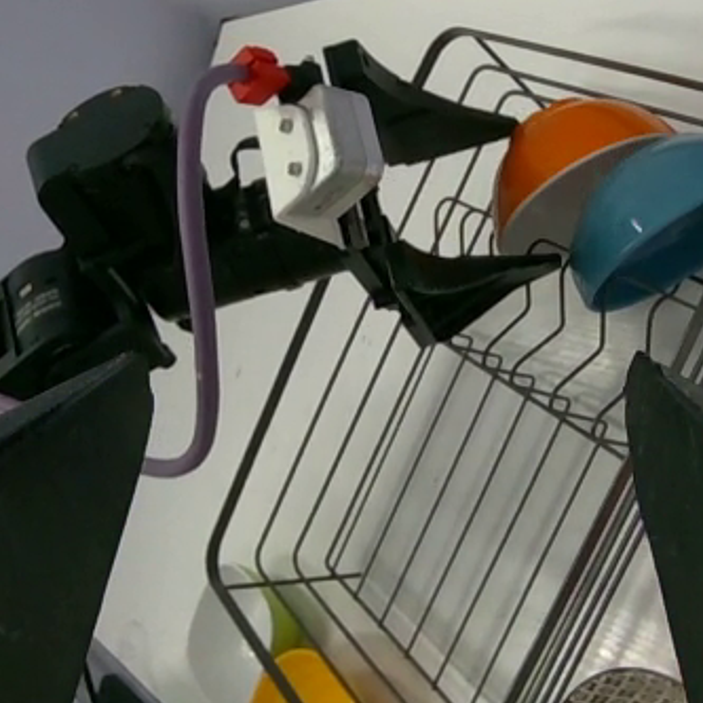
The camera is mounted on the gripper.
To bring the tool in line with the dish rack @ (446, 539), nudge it right.
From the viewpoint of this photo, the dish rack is 57 centimetres away.
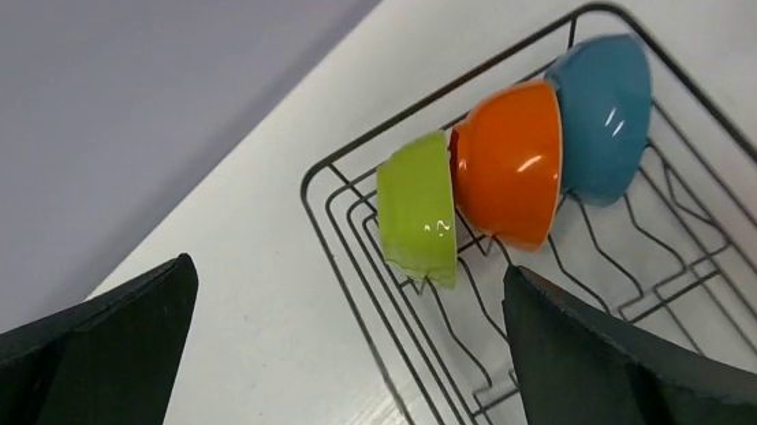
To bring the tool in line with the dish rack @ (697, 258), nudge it right.
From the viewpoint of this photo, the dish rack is 40 centimetres away.
